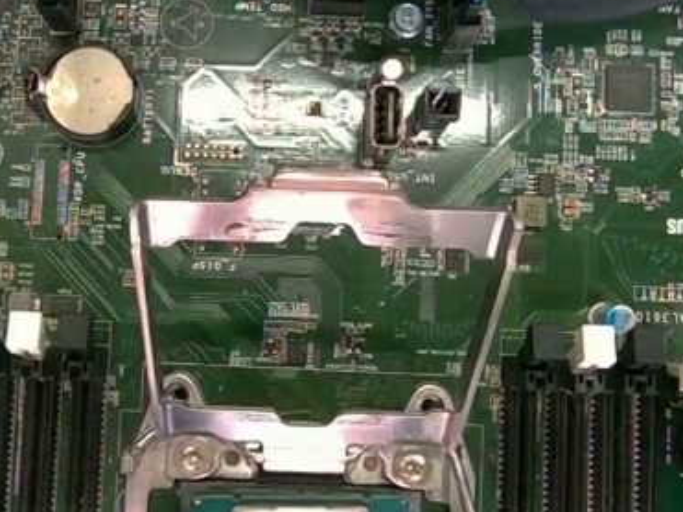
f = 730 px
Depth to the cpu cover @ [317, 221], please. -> It's 6.4 inches away.
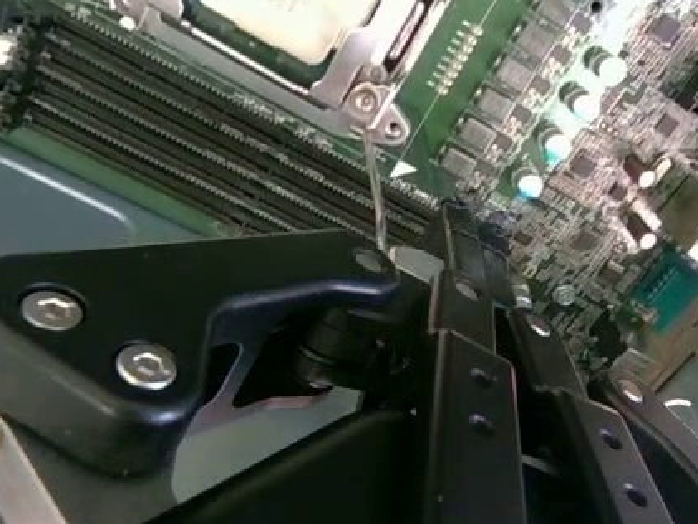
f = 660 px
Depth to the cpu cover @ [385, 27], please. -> It's 7.2 inches away.
